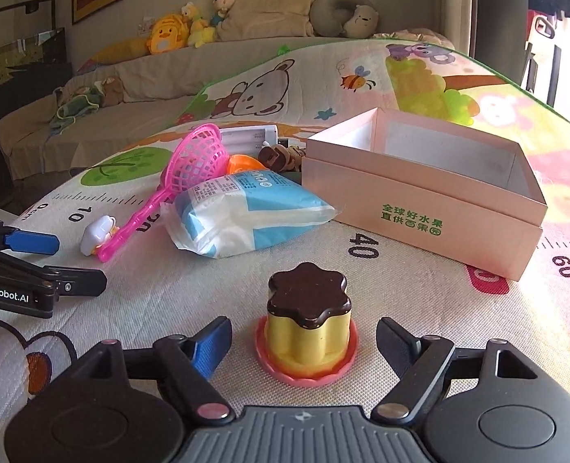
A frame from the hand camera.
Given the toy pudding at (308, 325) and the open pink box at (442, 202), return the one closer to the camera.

That would be the toy pudding.

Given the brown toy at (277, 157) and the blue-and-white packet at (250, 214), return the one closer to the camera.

That would be the blue-and-white packet.

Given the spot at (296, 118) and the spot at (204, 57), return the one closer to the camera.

That would be the spot at (296, 118).

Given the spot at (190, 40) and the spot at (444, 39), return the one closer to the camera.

That would be the spot at (444, 39).

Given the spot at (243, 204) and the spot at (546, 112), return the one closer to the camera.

That would be the spot at (243, 204).

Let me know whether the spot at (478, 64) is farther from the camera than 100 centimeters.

no

